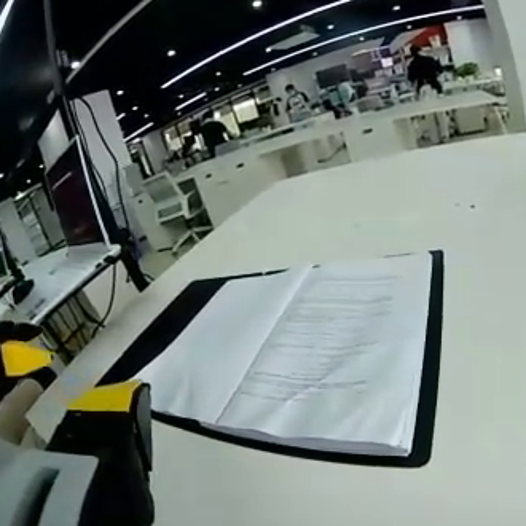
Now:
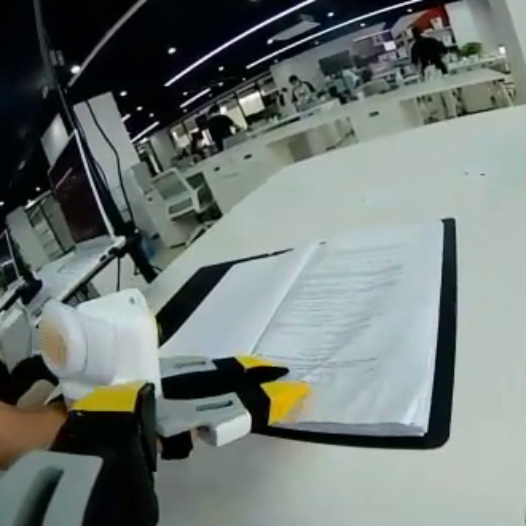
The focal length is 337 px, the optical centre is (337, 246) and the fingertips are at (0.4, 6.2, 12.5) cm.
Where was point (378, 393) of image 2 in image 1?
[367, 415]
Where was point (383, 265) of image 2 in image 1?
[374, 295]
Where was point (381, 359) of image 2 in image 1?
[370, 383]
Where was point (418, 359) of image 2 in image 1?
[404, 385]
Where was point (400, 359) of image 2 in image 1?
[388, 384]
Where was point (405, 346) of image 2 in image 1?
[393, 372]
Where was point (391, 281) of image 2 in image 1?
[381, 311]
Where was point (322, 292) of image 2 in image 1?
[315, 316]
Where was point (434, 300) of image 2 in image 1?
[421, 329]
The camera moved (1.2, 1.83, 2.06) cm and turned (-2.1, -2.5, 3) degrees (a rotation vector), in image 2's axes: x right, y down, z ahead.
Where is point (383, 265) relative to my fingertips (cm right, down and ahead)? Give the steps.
Same point in image 1: (374, 295)
Lens distortion: too large to triangulate
Depth by eye ≈ 38.7 cm
Right of the camera = (x - centre x) · depth / focal length = (383 - 337) · 38.7 / 337 = 5.3 cm
Down from the camera = (y - centre y) · depth / focal length = (265 - 246) · 38.7 / 337 = 2.2 cm
From the fingertips = (right, down, depth) - fingertips = (5.3, 2.2, 38.7) - (0.4, 6.2, 12.5) = (4.9, -4.0, 26.2) cm
Between the fingers? no
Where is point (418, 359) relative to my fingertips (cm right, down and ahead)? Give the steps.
Same point in image 1: (404, 385)
Lens distortion: too large to triangulate
Depth by eye ≈ 24.4 cm
Right of the camera ≈ 6.2 cm
Down from the camera ≈ 8.7 cm
From the fingertips = (right, down, depth) - fingertips = (6.2, 8.7, 24.4) - (0.4, 6.2, 12.5) = (5.8, 2.5, 11.9) cm
Between the fingers? no
